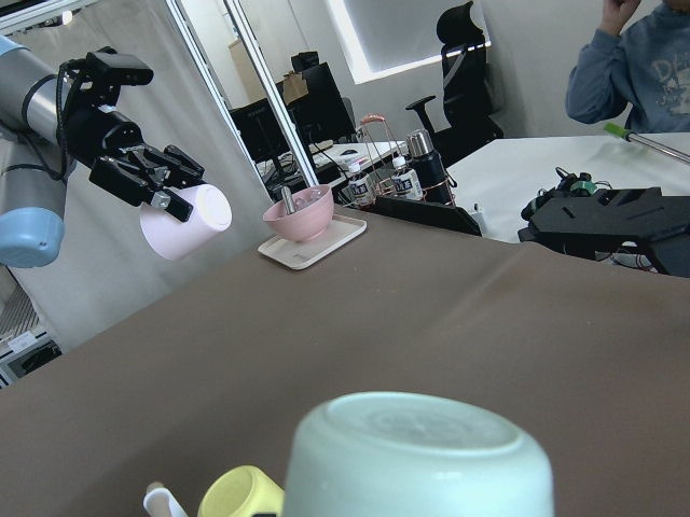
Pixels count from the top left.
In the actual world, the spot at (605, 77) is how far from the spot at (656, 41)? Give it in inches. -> approx. 5.6 inches
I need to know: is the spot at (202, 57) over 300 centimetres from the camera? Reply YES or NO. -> NO
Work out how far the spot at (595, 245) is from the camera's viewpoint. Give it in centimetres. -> approx. 75.2 centimetres
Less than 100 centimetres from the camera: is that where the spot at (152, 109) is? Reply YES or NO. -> NO
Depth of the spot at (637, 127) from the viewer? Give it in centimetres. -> approx. 141.4 centimetres
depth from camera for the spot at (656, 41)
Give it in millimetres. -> approx. 1316 millimetres
